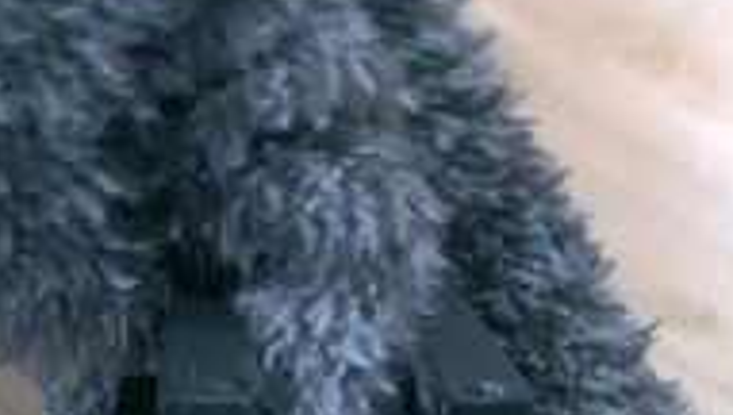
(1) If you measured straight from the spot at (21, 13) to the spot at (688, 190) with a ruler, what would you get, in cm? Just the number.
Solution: 16.0
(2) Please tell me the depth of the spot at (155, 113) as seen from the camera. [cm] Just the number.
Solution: 9.3
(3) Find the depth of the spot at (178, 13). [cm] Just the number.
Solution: 9.1
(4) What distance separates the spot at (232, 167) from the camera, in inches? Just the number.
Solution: 3.6
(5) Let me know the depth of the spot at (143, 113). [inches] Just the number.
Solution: 3.6
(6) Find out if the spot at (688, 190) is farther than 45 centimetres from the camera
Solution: nope
